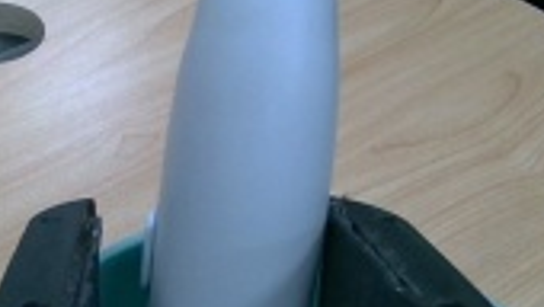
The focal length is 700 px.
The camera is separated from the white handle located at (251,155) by 9 cm.
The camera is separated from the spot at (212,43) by 9 cm.
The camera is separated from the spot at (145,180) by 26 cm.
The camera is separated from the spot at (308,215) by 9 cm.
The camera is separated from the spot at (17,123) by 27 cm.
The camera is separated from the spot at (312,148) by 9 cm.
